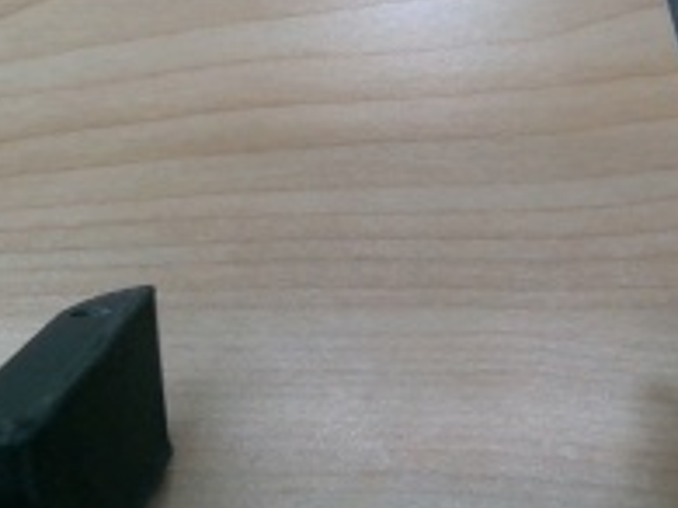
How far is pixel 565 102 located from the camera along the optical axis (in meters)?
0.136

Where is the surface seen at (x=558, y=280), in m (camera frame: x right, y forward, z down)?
(0.034, 0.117, 0.004)

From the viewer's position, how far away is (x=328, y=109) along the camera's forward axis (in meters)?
0.137

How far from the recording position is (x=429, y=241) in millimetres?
121

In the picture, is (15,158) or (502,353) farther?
(15,158)

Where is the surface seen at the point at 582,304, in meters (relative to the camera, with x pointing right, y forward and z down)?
(0.037, 0.114, 0.008)

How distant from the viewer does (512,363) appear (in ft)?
0.360

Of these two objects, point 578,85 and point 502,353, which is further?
point 578,85

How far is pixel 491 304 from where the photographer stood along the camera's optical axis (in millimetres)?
115

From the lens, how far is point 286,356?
0.367 feet

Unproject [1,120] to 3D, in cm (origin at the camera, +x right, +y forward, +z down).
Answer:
(-6.0, 13.8, -2.4)

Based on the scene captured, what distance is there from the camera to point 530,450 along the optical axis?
0.103m

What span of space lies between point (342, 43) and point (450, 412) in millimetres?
75

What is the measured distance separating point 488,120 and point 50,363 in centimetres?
8.8

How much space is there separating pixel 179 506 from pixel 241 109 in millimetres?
70

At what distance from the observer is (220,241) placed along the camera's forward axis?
0.403ft

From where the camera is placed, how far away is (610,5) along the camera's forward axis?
148 millimetres

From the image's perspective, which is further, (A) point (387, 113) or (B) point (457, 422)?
(A) point (387, 113)

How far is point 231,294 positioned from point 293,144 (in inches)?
1.21

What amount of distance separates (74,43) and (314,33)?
45 mm
